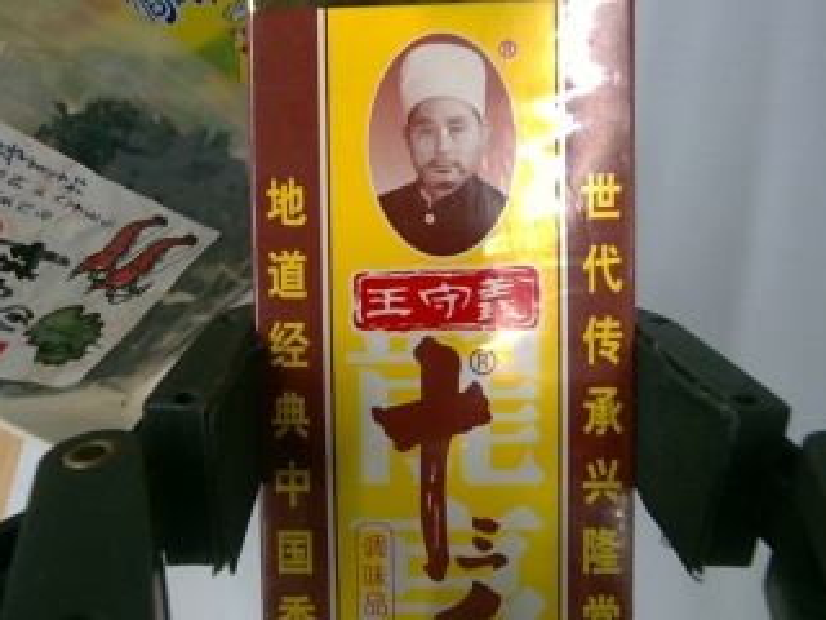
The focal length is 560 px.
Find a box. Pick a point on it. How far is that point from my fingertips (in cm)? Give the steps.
Where the fingertips would meet: pixel (427, 347), depth ≈ 11.4 cm
Box: pixel (440, 321), depth ≈ 7.9 cm
Forward = object depth − fingertip depth = 7.9 − 11.4 = -3.5 cm
Right of the fingertips ≈ -0.1 cm
Down from the fingertips ≈ -0.6 cm
Total distance = √(forward² + right² + down²) = √((-3.5)² + (-0.1)² + (-0.6)²) = 3.6 cm
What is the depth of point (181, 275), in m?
0.222
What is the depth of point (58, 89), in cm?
15.6
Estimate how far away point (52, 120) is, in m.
0.159
